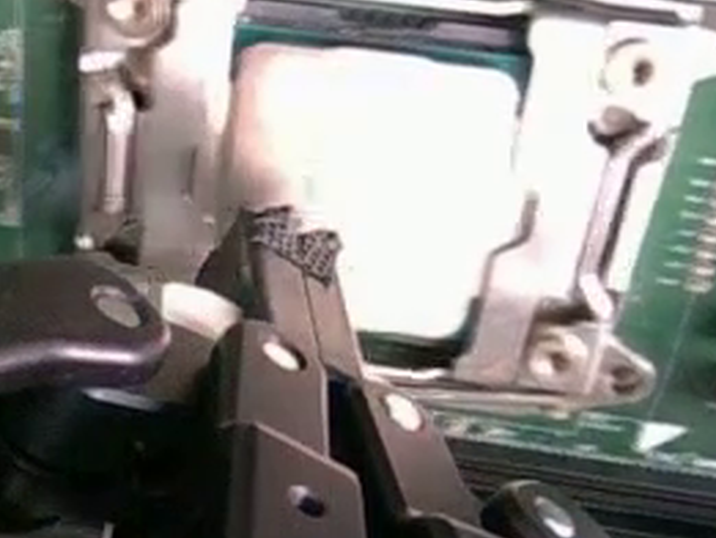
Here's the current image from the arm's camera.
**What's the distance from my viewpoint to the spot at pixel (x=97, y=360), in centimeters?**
10.3 centimeters

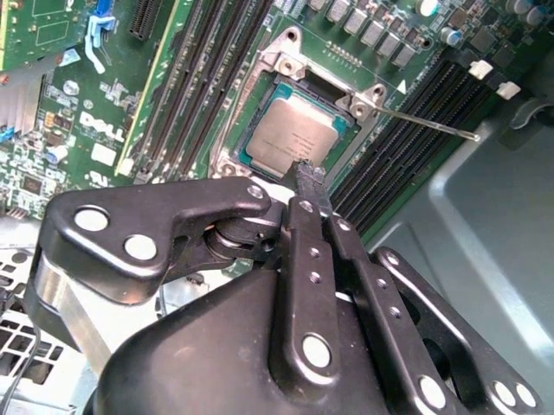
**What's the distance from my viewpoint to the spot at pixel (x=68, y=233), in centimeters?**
6.4 centimeters

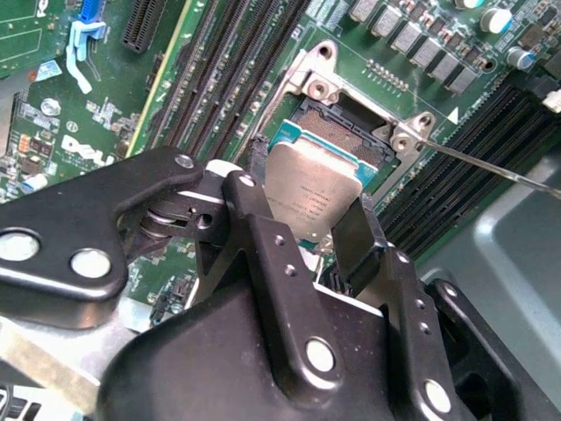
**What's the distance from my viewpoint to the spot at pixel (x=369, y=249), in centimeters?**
12.5 centimeters

